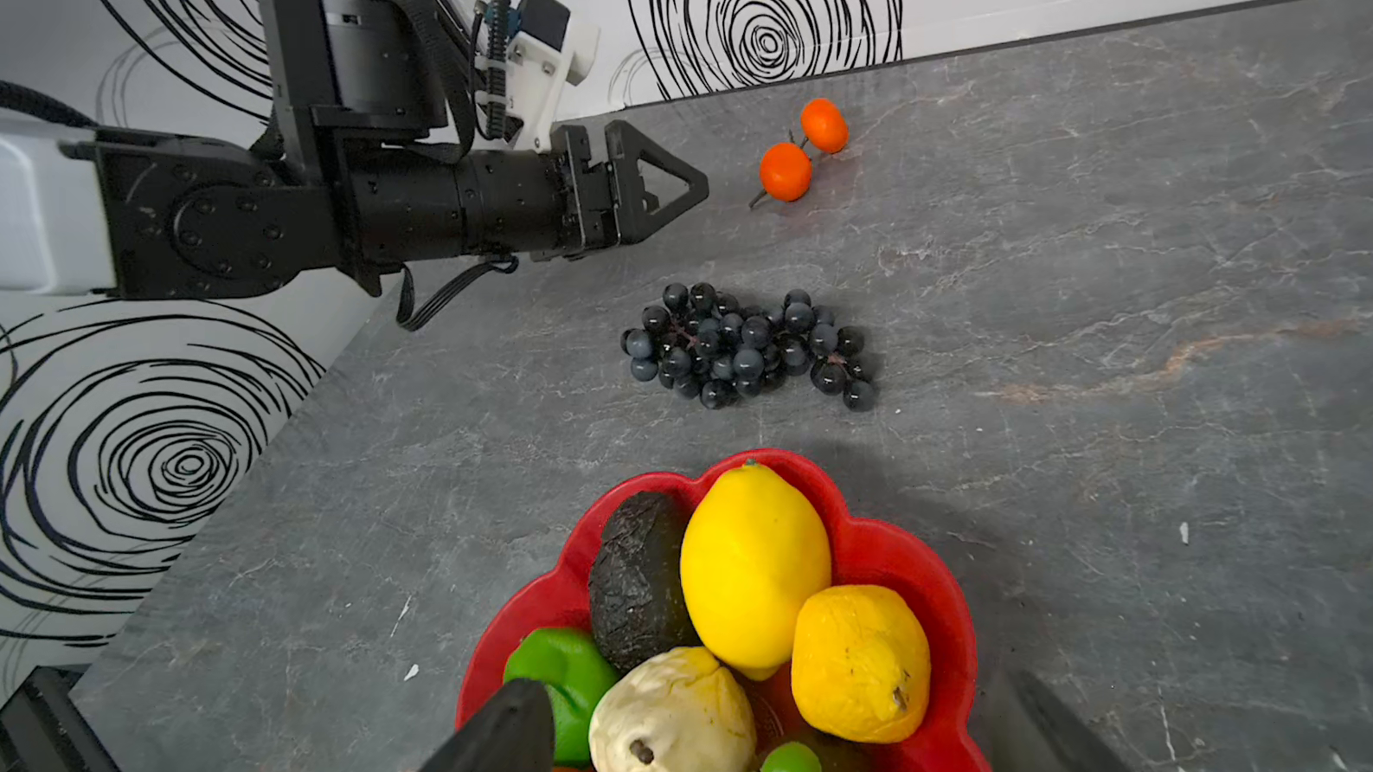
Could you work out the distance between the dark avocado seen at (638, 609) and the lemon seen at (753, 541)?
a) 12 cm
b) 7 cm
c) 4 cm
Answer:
b
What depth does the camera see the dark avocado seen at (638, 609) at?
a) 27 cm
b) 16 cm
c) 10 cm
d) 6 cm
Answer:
a
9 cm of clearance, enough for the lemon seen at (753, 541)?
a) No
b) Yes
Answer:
b
